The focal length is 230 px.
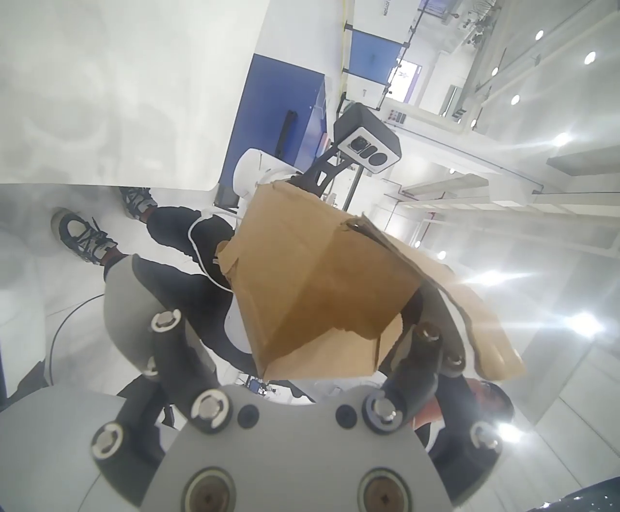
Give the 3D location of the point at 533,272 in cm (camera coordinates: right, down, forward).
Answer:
(504.2, 35.8, 472.6)

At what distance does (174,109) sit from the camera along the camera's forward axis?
1.244ft

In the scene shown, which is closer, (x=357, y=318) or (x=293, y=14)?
(x=357, y=318)

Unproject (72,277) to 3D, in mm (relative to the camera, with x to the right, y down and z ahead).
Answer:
(-1033, 96, 988)

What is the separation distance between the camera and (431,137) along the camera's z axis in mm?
5517

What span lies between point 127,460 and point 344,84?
22.890 feet

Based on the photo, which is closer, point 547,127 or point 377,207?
point 547,127

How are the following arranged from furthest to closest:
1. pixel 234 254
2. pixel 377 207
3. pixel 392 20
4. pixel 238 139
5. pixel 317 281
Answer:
pixel 377 207 → pixel 392 20 → pixel 238 139 → pixel 234 254 → pixel 317 281

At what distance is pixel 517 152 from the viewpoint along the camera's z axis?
482.4 cm

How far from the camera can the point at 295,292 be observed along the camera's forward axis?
90 mm

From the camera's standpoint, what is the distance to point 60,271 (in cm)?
92.5

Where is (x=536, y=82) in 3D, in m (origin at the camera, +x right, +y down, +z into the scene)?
(4.716, -3.455, 4.067)

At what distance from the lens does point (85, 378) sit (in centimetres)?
126.0

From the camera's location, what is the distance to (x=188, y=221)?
961 mm

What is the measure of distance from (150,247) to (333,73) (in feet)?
16.216

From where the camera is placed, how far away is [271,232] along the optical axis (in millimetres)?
125

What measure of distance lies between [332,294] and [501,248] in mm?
7261

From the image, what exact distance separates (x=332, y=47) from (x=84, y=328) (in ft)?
15.914

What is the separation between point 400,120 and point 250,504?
274.45 inches

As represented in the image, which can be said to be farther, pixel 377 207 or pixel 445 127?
pixel 377 207

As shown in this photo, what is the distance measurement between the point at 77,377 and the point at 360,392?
1.817 metres

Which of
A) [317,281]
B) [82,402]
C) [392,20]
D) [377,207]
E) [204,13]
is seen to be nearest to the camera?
[317,281]

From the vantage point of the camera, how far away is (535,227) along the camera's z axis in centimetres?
487.5
